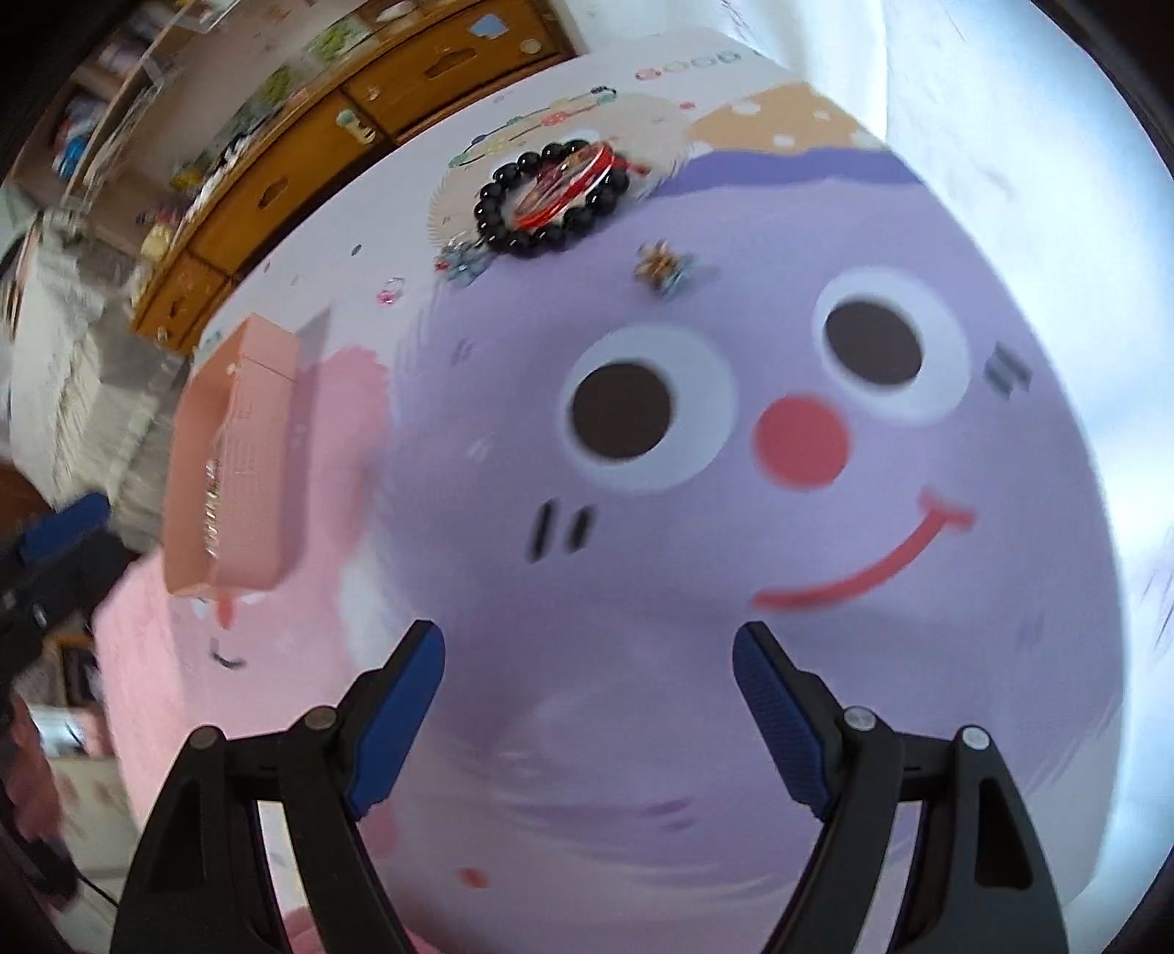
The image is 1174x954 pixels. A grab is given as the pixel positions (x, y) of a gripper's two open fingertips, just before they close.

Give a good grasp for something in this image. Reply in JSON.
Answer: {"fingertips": [[641, 306], [691, 251]]}

